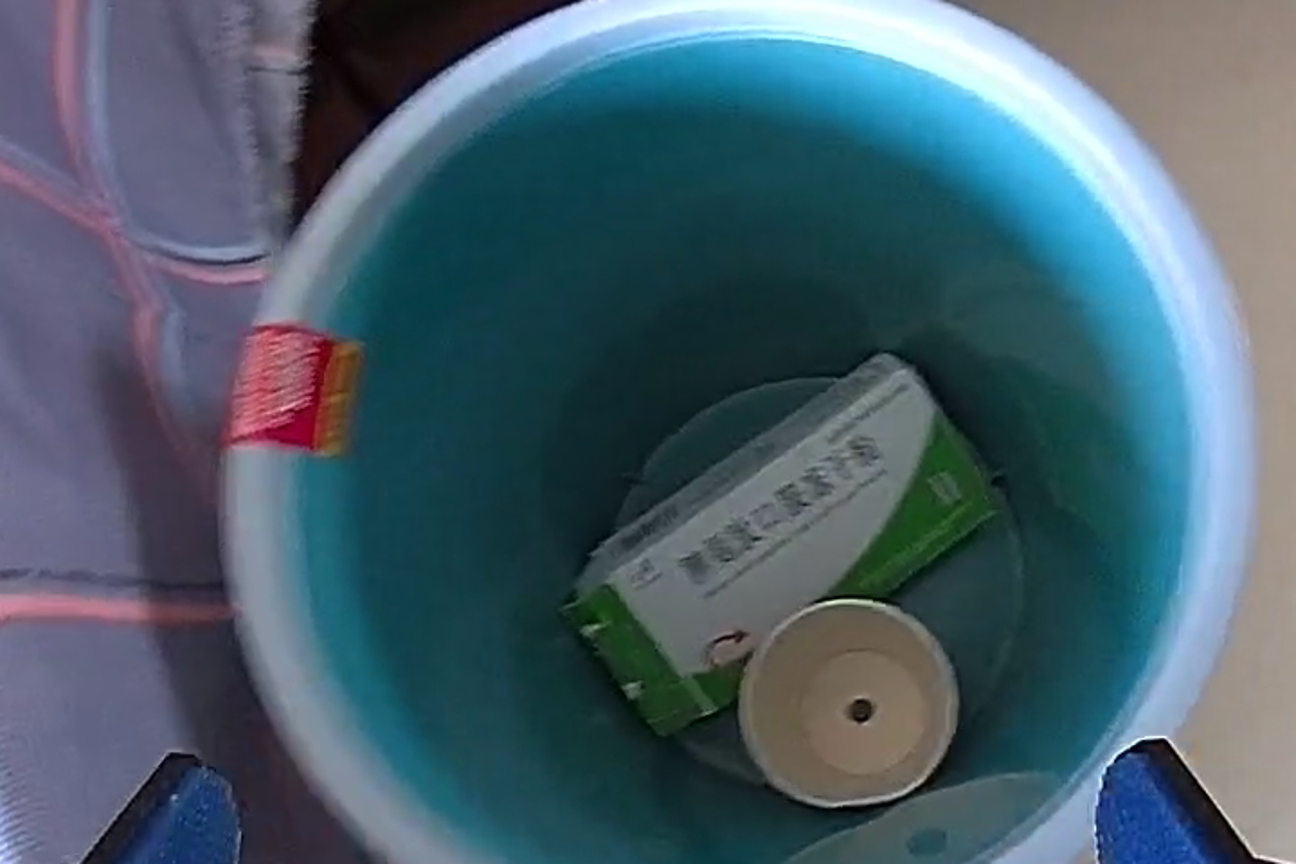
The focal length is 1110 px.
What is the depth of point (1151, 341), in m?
0.240
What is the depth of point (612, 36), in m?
0.266
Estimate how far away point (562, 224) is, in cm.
32.6
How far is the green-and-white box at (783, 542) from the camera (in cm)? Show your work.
Physical size ≈ 16.6 cm
Edge pixels: (607, 667), (951, 424)
Apparent size = sqrt((951 - 607)^2 + (667 - 424)^2) = 421 px
Depth = focal length * physical size / apparent size = 1110 * 16.6 / 421 = 43.8 cm
